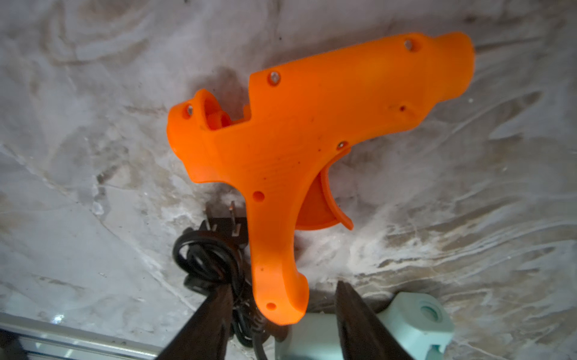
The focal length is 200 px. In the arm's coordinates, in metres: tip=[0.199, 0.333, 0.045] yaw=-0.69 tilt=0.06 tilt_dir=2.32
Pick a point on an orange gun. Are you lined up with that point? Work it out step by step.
Orange gun: pixel (339, 98)
Spot straight below the gripper: (285, 293)
Offset right in the image ≈ 0.015 m
Offset up in the image ≈ 0.080 m
Image right, in the arm's axes = (cos(yaw), sin(yaw)) = (cos(-0.69), sin(-0.69)) = (0.771, -0.637)
Image up, in the arm's axes = (-sin(yaw), cos(yaw)) = (0.637, 0.771)
Move = offset right · image right + offset up · image up = 0.015 · (0.771, -0.637) + 0.080 · (0.637, 0.771) = (0.063, 0.052) m
Goal = tip + move = (0.199, 0.333) + (0.063, 0.052) = (0.262, 0.385) m
Length of the move = √(0.063² + 0.052²) = 0.082 m
Lined up (within 0.02 m)? 0.082 ≥ 0.02, so no
